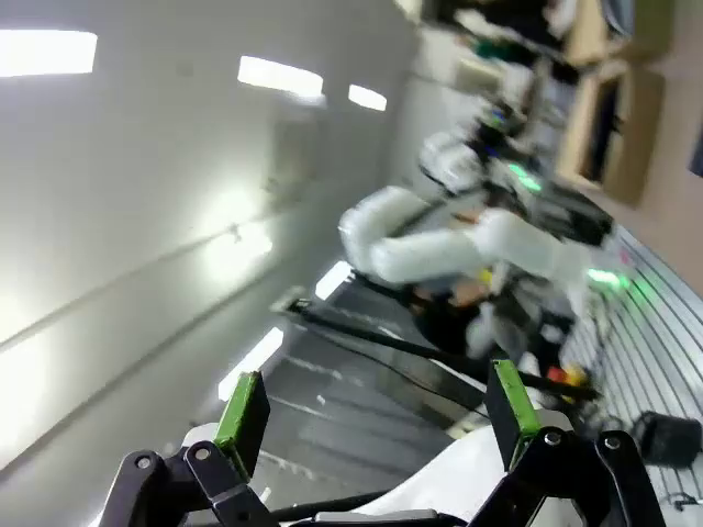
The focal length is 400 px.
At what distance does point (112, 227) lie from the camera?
174.3cm

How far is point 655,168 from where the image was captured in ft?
1.67

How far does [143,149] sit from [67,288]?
2.542ft

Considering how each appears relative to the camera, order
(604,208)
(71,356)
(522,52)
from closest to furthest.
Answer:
1. (604,208)
2. (71,356)
3. (522,52)

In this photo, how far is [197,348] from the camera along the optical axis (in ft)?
9.05

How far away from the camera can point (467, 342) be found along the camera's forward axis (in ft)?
10.00

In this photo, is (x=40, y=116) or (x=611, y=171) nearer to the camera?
(x=611, y=171)

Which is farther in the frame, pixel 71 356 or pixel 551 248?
pixel 71 356

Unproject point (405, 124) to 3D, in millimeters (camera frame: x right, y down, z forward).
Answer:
(821, -2193, 5671)

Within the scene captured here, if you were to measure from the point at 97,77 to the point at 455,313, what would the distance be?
9.438 feet

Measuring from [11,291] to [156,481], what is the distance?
70.11 inches

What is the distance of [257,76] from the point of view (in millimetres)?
2391

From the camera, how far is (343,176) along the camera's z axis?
439.2 centimetres

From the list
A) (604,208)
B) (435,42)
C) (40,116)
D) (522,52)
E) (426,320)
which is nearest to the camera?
(604,208)

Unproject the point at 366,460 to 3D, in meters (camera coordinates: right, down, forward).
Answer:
(0.161, 1.959, 3.844)

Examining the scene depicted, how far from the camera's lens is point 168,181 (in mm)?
2028

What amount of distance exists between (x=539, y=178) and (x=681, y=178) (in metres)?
2.01

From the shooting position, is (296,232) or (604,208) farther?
(296,232)

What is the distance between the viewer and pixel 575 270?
0.86m

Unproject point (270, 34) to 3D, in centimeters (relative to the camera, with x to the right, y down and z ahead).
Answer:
(-53.3, -158.0, 231.3)

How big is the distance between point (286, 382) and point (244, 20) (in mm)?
3608

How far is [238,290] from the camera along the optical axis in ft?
10.15

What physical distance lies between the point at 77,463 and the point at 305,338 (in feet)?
10.02
